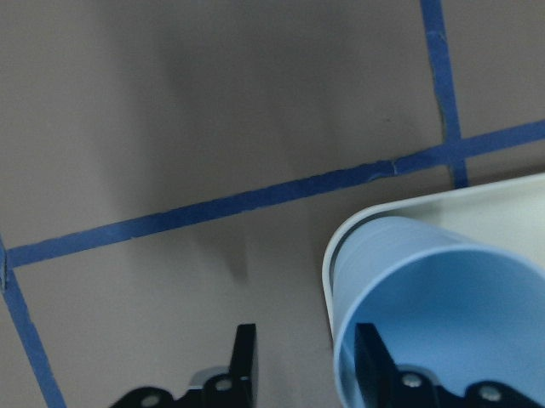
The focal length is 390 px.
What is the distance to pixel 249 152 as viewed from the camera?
0.194 m

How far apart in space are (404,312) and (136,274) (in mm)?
142

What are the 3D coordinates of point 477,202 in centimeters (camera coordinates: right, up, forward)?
(10.3, 0.0, 20.1)

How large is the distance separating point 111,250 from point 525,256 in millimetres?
215

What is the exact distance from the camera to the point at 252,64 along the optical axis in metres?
0.186

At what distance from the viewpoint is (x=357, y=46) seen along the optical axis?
0.187 meters

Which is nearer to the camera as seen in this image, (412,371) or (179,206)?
(412,371)

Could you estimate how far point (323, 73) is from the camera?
0.189m

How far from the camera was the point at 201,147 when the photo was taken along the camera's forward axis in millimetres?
192

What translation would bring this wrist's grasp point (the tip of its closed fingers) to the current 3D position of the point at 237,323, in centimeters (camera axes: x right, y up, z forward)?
(-3.3, -0.6, 5.0)

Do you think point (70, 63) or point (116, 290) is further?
point (116, 290)

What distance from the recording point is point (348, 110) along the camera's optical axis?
0.193 metres

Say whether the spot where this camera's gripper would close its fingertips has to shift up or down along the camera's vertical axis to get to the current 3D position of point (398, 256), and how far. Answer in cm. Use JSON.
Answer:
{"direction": "up", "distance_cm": 3.6}

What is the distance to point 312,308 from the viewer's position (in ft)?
0.692

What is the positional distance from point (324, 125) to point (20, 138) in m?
0.146

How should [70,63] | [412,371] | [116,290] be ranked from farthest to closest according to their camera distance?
[116,290] → [70,63] → [412,371]

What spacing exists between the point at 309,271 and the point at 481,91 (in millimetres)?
125

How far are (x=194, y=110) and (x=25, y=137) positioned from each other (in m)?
0.082

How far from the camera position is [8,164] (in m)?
0.189

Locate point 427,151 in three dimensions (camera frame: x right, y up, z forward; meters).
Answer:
(0.076, 0.026, 0.199)

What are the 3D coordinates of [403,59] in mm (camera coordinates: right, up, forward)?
(61, 69, 190)

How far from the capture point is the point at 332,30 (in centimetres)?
18.6

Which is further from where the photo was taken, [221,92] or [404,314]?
[404,314]

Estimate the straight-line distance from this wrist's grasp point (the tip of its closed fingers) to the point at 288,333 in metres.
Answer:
0.054

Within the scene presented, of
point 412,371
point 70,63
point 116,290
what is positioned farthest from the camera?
point 116,290

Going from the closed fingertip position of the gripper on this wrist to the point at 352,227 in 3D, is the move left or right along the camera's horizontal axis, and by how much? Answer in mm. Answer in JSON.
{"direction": "right", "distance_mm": 27}

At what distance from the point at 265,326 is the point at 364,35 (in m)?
0.156
